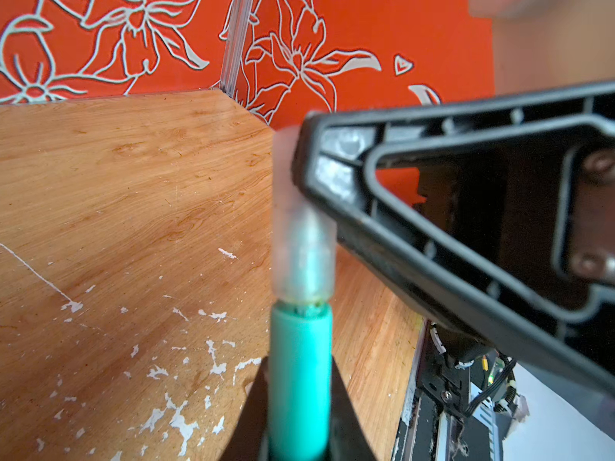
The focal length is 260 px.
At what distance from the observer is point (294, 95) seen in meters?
0.701

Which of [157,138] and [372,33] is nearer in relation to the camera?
[157,138]

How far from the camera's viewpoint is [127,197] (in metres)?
0.361

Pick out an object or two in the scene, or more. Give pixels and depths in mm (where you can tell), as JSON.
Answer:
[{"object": "clear cap", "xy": [300, 247]}, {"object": "green pen", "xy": [300, 379]}, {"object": "long white scratch", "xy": [17, 259], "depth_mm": 256}]

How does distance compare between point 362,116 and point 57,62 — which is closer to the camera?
point 362,116

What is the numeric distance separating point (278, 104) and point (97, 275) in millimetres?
618

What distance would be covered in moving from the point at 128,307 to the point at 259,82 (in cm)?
67.0

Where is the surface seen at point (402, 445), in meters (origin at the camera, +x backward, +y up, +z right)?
(-0.309, -0.227, 0.106)

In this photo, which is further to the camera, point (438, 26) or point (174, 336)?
point (438, 26)

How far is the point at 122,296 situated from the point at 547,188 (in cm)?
34.7

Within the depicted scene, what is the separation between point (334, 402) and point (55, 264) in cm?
34.8

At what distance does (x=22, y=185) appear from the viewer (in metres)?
0.307

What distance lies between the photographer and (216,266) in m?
0.350

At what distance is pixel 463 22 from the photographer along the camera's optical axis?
49.3 cm

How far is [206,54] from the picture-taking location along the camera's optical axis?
661mm

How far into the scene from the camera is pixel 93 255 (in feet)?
0.955

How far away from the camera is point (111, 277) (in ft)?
0.934

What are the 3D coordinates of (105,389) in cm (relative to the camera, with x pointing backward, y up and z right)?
(-22.5, -13.2, -18.1)
